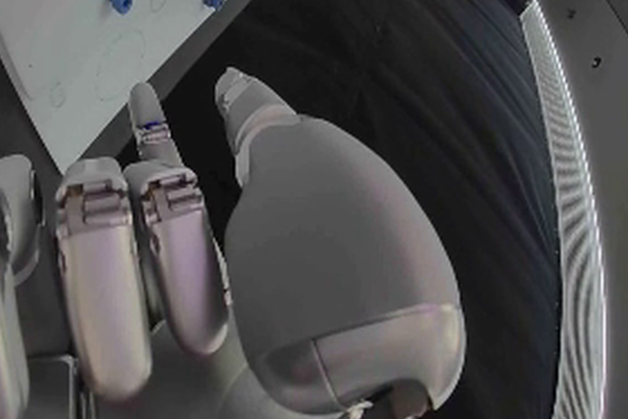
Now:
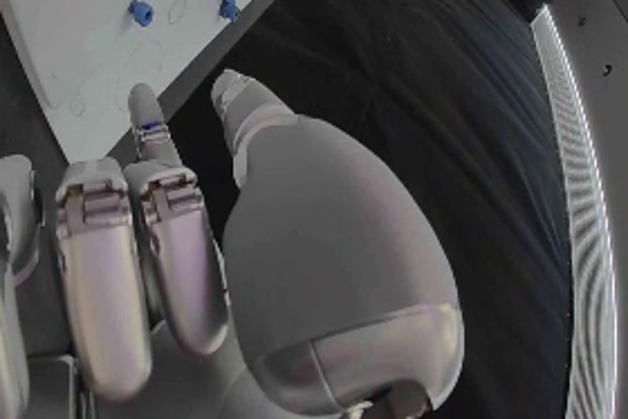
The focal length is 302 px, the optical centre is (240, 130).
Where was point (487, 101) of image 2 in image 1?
[477, 92]
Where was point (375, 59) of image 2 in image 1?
[364, 49]
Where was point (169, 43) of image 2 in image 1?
[151, 32]
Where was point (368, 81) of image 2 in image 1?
[357, 71]
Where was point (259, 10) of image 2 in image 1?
out of view
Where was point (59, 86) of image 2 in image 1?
[37, 76]
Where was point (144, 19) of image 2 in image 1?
[123, 6]
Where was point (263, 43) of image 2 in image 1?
[251, 33]
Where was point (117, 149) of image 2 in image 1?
[101, 141]
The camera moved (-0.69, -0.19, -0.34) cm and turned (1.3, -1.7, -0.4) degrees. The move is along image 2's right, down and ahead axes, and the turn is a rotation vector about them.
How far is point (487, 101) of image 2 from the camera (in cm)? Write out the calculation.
Match in image 1: (477, 92)
Lens distortion: too large to triangulate
Depth ≈ 120.6 cm
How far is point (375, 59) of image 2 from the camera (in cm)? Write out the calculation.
Match in image 1: (364, 49)
Lens distortion: too large to triangulate
Depth ≈ 103.1 cm
